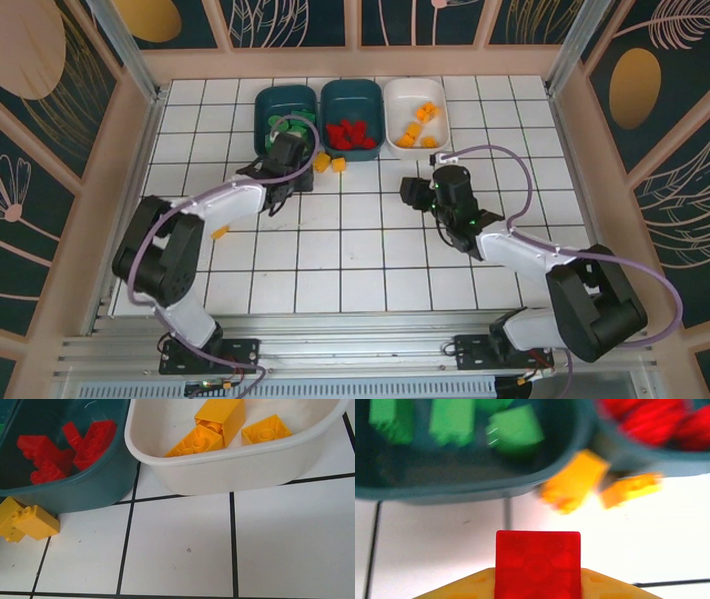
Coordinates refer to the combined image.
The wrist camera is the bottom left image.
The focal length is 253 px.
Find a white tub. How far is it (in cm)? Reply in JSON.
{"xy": [234, 473], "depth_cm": 19.2}
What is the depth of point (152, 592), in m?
0.21
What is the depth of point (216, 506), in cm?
22.8
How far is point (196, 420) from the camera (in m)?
0.24
